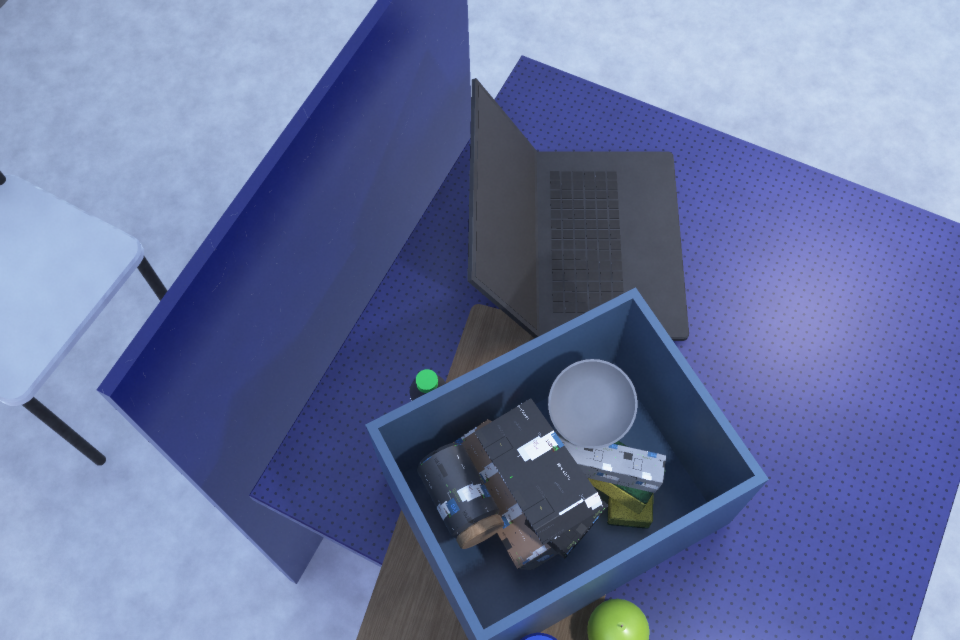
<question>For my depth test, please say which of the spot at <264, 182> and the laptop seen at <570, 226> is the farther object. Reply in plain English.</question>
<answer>Checking the spot at <264, 182> against the laptop seen at <570, 226>, the farther from the camera turns out to be the laptop seen at <570, 226>.</answer>
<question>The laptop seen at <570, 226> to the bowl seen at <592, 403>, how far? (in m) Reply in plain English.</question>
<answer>The straight-line distance between the laptop seen at <570, 226> and the bowl seen at <592, 403> is 0.38m.</answer>
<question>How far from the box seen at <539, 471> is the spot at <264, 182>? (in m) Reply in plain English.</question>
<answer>Straight-line distance, the spot at <264, 182> to the box seen at <539, 471>: 0.53m.</answer>
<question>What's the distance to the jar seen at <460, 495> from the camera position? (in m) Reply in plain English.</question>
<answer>Along the camera's viewing axis, the jar seen at <460, 495> is 1.26m out.</answer>
